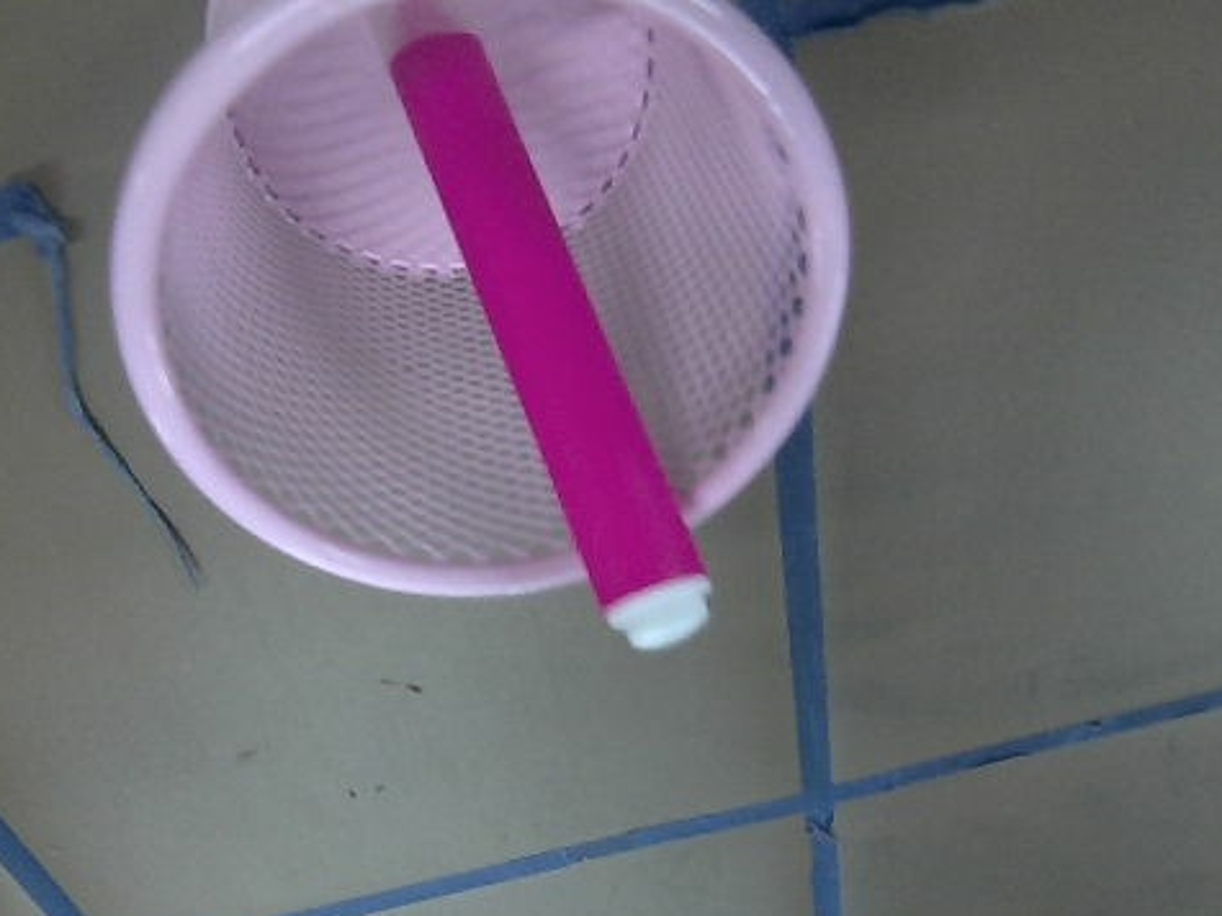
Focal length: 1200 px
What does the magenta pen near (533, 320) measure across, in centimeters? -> 1.4 cm.
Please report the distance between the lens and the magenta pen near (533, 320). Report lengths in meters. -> 0.159 m.
